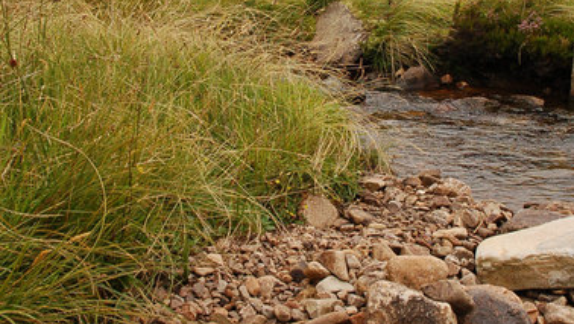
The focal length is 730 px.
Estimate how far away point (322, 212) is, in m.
3.793
